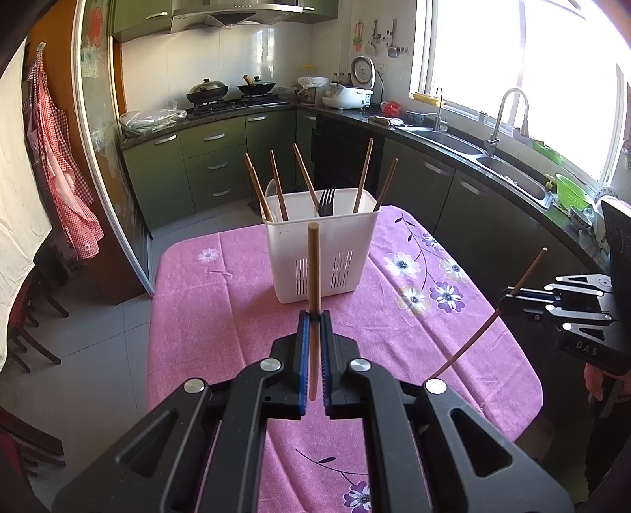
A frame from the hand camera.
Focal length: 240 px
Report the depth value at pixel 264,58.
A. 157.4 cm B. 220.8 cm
A
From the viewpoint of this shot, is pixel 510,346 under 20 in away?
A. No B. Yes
B
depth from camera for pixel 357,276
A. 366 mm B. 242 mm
A
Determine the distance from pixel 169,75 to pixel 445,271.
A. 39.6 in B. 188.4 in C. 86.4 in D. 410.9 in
C
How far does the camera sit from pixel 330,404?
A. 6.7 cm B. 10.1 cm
A
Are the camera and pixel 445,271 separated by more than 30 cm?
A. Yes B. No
A
